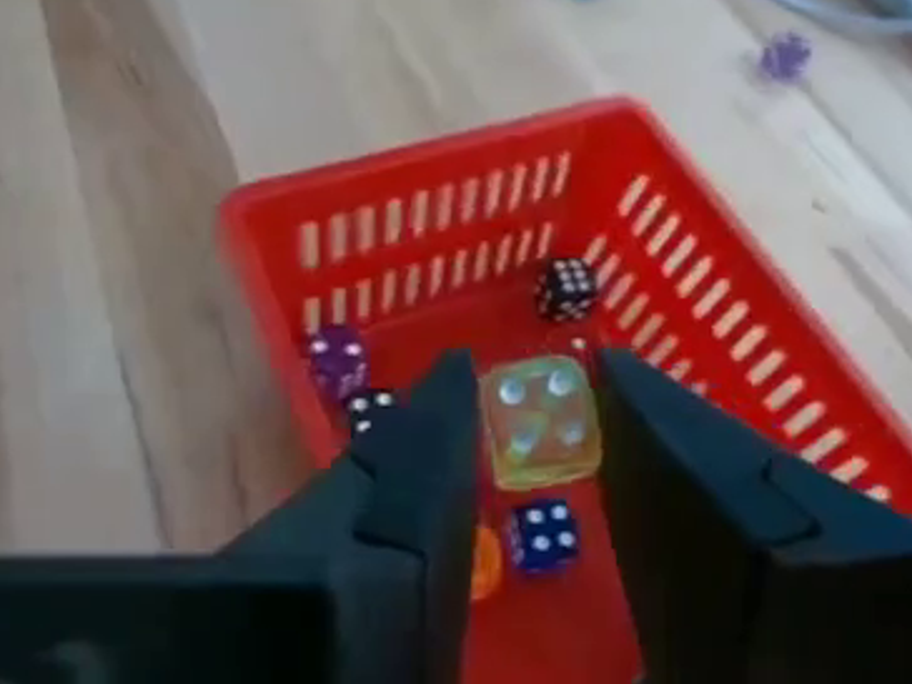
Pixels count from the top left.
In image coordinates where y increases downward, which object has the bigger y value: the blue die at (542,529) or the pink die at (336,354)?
the blue die
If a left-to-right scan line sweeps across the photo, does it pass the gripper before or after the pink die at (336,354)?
after
